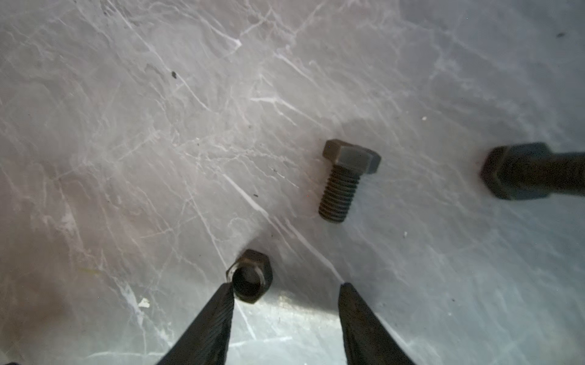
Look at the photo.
(1) An arrow drawn on the photo from the black screw located at (345, 180) to the black hex nut located at (250, 276) points which way horizontally, left or right?
Solution: left
(2) Suppose a tracker confused the two and placed the black screw located at (345, 180) at the black hex nut located at (250, 276)'s location. In the image, is its error toward the right or left?
Solution: left
